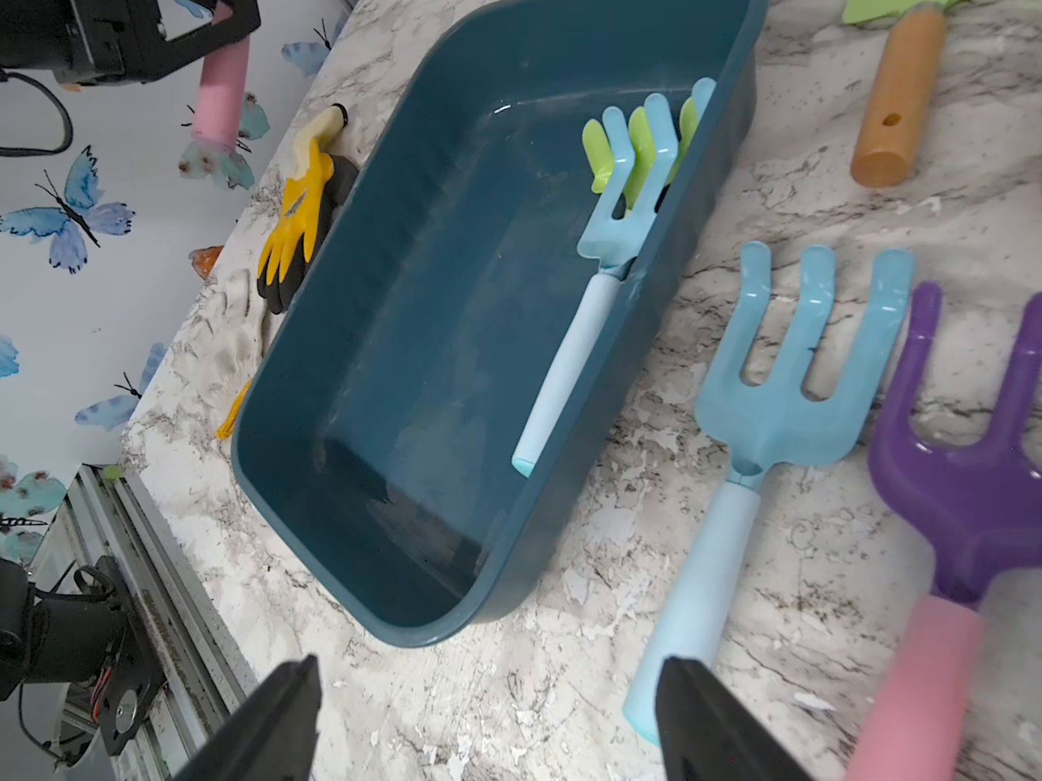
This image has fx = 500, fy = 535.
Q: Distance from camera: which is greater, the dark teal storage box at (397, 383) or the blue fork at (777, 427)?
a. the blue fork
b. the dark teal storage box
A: b
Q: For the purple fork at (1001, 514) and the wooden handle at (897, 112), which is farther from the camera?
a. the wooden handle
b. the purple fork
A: a
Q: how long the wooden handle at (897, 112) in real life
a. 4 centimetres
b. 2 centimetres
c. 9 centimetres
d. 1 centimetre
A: c
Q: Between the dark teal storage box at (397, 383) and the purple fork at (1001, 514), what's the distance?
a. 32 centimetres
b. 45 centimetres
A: a
